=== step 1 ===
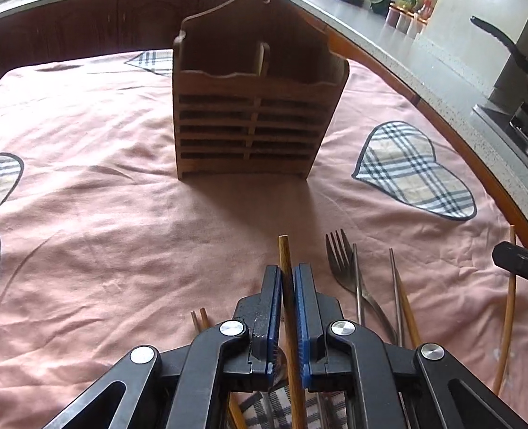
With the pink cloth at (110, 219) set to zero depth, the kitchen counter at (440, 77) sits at 32.2cm.
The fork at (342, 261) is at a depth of 25.2cm.
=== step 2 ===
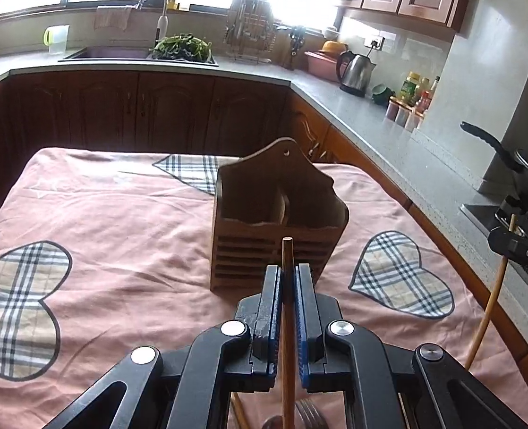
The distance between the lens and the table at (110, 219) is 40.5cm.
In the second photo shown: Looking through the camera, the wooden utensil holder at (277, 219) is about 31.6cm away.
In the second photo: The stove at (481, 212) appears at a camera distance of 56.8cm.
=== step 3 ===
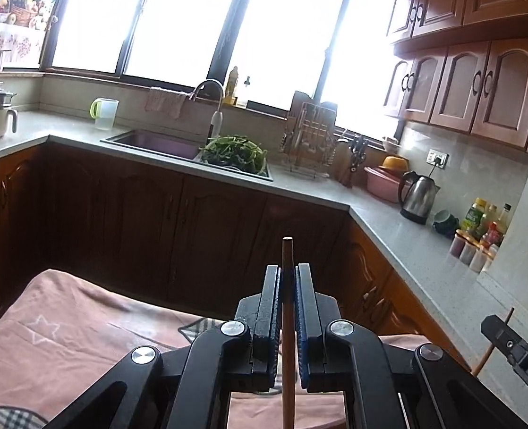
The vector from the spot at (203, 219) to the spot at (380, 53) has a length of 157.5cm.
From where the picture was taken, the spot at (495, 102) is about 74.3cm away.
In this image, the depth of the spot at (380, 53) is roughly 164.5cm.
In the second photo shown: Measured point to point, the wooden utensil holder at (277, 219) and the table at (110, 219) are 26.7cm apart.
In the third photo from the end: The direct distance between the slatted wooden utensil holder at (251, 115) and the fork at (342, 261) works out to 15.1cm.
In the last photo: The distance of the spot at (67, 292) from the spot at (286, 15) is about 187.9cm.
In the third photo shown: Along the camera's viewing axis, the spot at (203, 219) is 122.4cm out.
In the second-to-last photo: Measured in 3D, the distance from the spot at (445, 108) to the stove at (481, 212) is 45.5cm.
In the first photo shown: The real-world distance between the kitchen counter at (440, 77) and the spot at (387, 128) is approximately 33.8cm.
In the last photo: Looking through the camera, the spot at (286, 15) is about 156.1cm away.
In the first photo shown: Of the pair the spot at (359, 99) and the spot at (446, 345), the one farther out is the spot at (359, 99).
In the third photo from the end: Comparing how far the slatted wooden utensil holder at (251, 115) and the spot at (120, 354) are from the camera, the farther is the slatted wooden utensil holder at (251, 115).
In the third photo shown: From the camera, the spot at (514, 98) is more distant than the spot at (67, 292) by 23.8cm.
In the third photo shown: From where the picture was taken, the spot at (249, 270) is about 133.1cm away.
